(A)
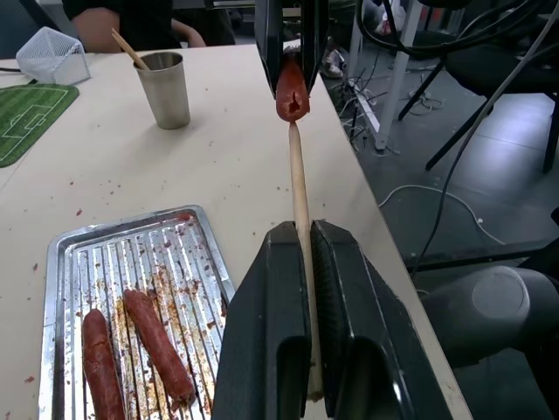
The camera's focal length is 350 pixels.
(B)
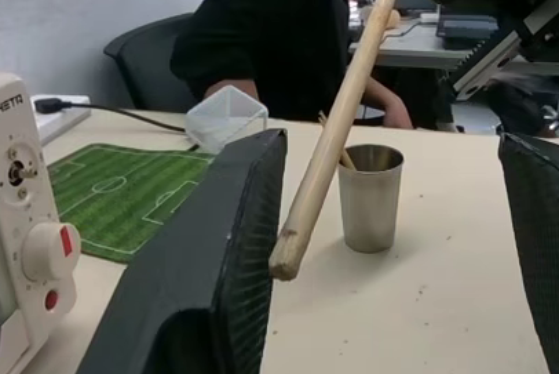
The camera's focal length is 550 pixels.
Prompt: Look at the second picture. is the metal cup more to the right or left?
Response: Right.

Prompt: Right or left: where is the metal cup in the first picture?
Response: Left.

